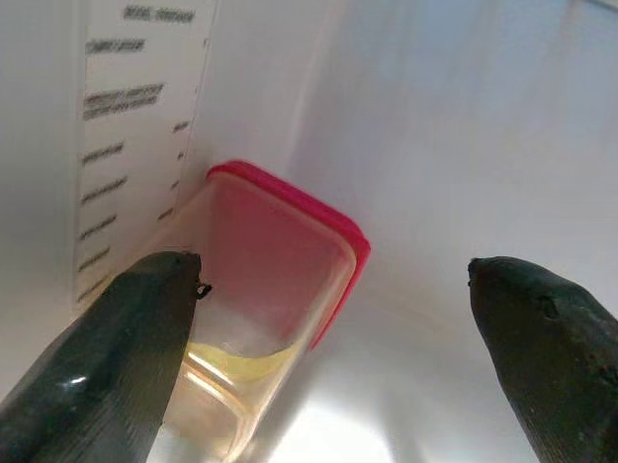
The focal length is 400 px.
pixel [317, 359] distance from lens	20.0 centimeters.
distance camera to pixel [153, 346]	6.9 centimeters.
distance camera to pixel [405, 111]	20.0 centimeters.
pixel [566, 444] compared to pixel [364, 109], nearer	Pixel [566, 444].
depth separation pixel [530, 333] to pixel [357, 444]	10.2 centimeters.
